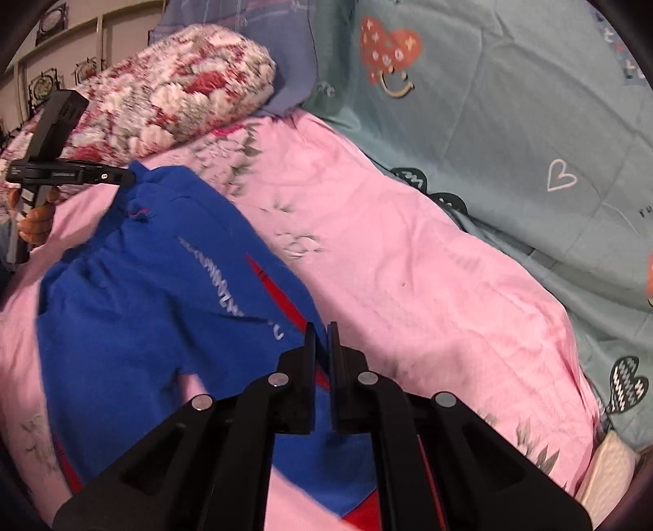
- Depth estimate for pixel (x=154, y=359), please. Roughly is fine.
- Close to 19cm.
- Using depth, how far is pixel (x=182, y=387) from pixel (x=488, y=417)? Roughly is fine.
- Straight line: 32cm.
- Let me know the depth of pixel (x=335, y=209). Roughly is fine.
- Its depth is about 33cm.
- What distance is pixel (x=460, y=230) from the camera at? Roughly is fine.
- 30cm or so.
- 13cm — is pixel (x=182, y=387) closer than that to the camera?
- nope
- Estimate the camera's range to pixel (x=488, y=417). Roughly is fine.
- Pixel (x=488, y=417) sits about 20cm away.
